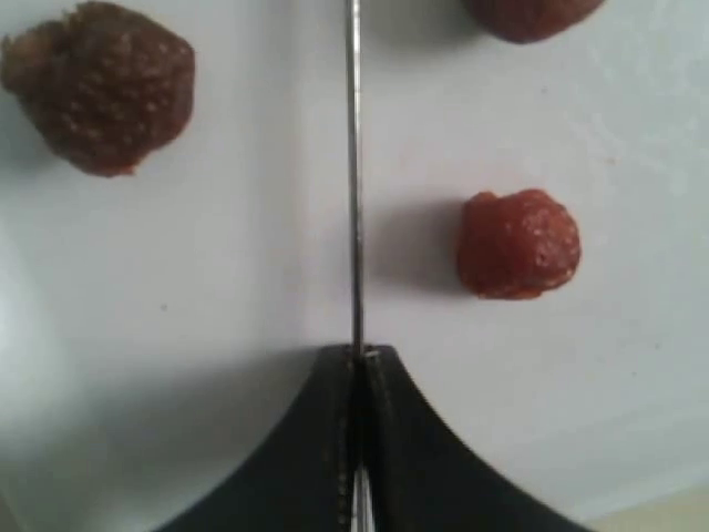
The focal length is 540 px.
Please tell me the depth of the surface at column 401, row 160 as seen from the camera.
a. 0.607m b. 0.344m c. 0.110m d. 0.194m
c. 0.110m
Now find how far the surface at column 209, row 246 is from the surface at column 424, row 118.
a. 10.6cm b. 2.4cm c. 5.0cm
c. 5.0cm
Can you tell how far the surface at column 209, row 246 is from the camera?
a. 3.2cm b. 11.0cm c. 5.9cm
b. 11.0cm
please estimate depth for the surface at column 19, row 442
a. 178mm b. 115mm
b. 115mm
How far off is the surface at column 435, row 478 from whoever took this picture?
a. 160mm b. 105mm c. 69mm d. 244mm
c. 69mm
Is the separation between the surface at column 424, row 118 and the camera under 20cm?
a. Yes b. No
a. Yes
